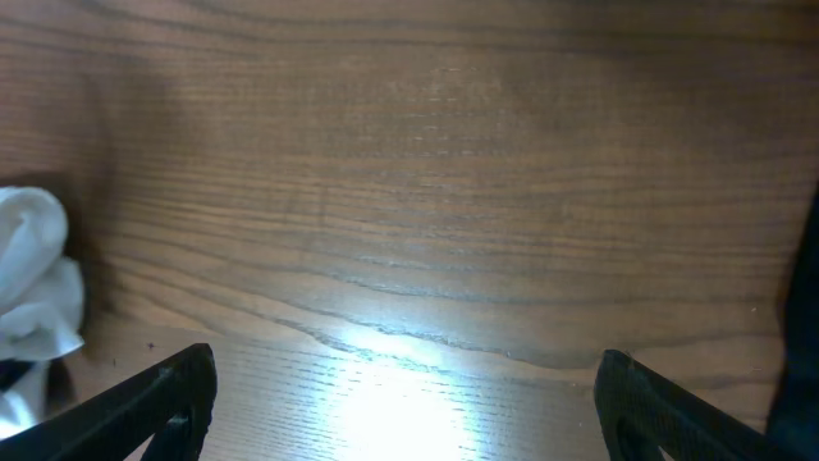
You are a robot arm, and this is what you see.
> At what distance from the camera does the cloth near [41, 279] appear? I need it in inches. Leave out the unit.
11.5
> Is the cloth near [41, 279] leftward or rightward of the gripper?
left
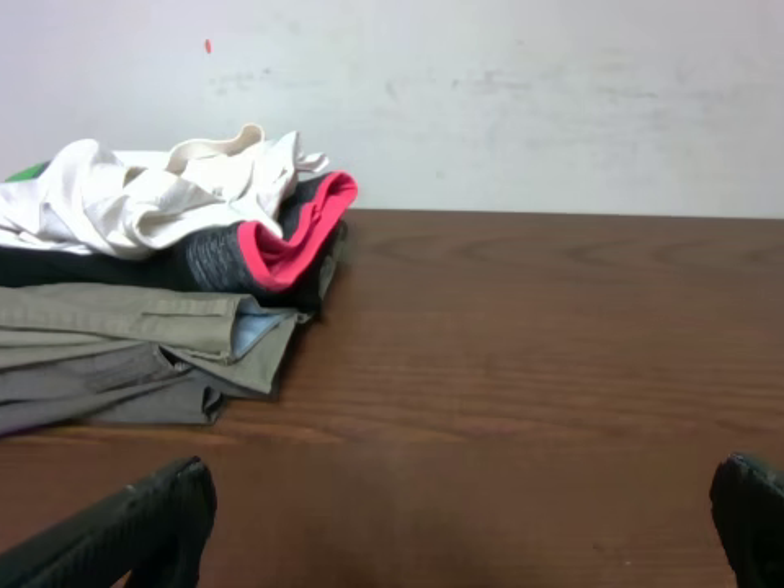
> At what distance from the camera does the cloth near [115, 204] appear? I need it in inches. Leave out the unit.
12.8
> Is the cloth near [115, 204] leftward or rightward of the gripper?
left
